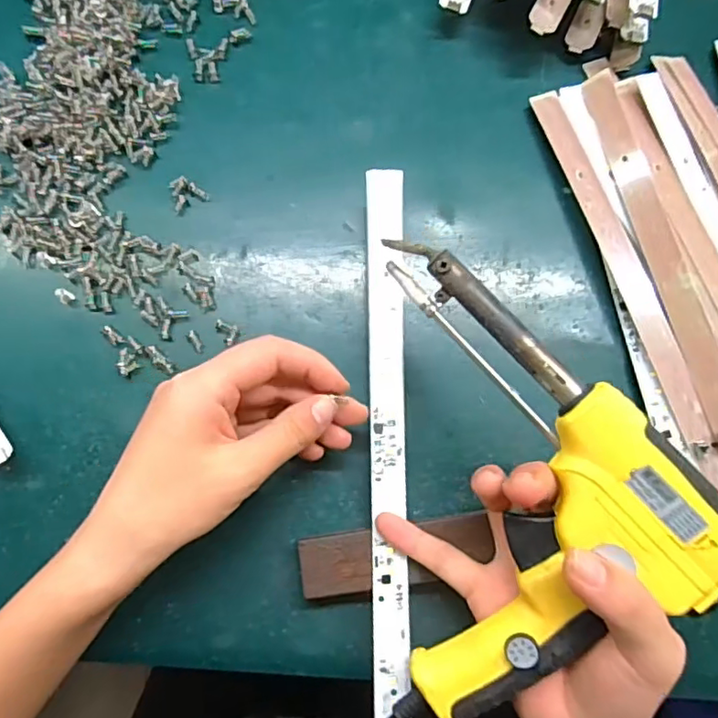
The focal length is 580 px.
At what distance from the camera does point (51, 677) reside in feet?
0.816

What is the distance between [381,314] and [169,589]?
0.184 metres

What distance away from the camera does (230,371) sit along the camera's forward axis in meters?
0.248

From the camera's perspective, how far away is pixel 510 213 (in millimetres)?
353

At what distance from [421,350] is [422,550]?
0.351ft

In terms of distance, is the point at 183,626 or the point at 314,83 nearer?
the point at 183,626

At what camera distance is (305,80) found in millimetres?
366

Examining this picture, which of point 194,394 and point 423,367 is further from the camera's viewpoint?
point 423,367

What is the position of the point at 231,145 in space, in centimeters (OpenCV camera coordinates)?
(-7.7, -12.7, 35.3)

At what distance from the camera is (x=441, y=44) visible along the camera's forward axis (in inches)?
14.73

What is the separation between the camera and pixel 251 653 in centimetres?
29.2

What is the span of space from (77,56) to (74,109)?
0.110 ft

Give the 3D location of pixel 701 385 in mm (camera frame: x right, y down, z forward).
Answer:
(185, 16, 314)

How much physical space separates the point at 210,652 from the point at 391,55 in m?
0.364

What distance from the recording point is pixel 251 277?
33.4 centimetres

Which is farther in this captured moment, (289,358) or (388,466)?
(388,466)

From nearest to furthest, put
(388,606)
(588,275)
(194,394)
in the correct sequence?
(194,394)
(388,606)
(588,275)

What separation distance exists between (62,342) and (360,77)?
0.240 metres

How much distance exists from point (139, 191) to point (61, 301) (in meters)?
0.078

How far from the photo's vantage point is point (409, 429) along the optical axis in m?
0.318

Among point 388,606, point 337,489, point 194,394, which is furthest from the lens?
point 337,489

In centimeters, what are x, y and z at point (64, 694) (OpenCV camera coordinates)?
(-51.1, 58.5, 96.7)

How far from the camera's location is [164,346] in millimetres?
320
